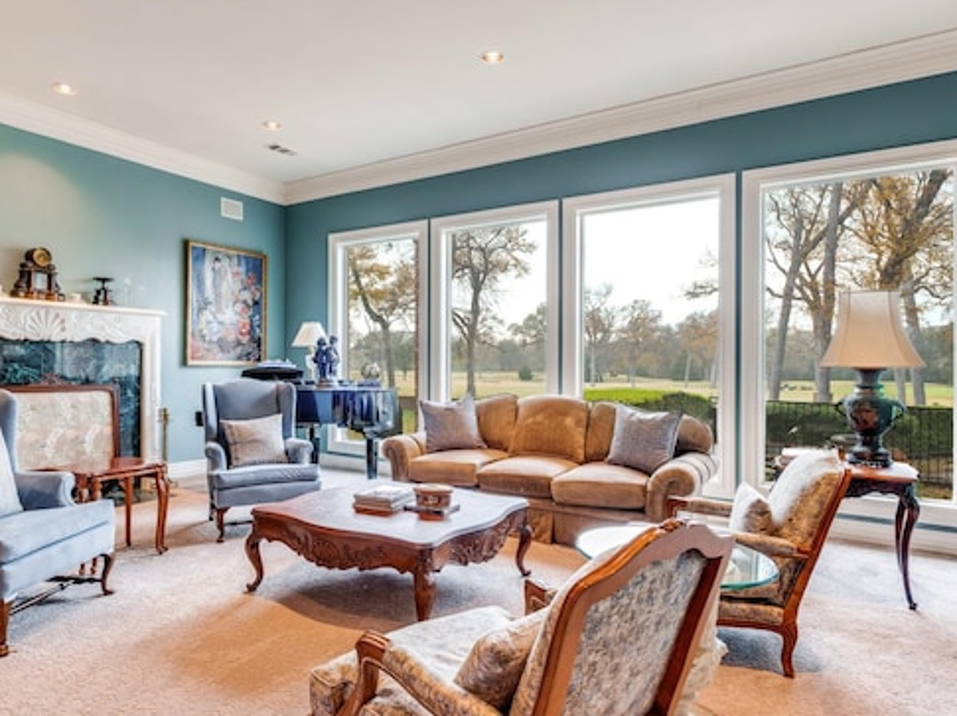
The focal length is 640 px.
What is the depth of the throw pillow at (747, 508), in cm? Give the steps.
Edges: (746, 483), (746, 532)
True span ≈ 20.7 cm
Apparent span = 532 - 483 = 49 px
Distance = focal length · true span / apparent span = 640 · 20.7 / 49 = 270.4 cm
